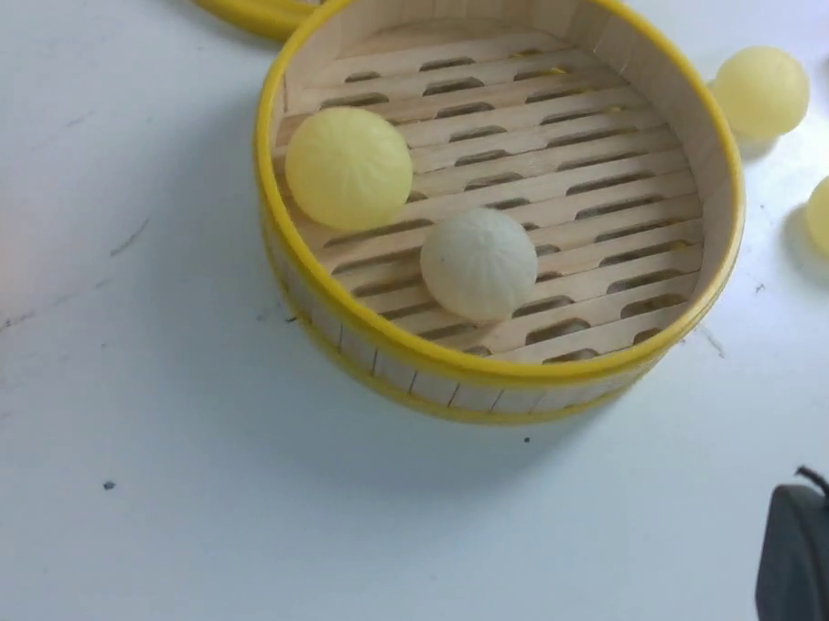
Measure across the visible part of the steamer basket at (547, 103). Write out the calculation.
True size: about 21.7 cm
Edges: (262, 211), (743, 211)
Size in pixels = 743 - 262 = 481 px
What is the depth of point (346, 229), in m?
0.365
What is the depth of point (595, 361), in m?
0.340
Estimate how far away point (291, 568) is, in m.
0.343
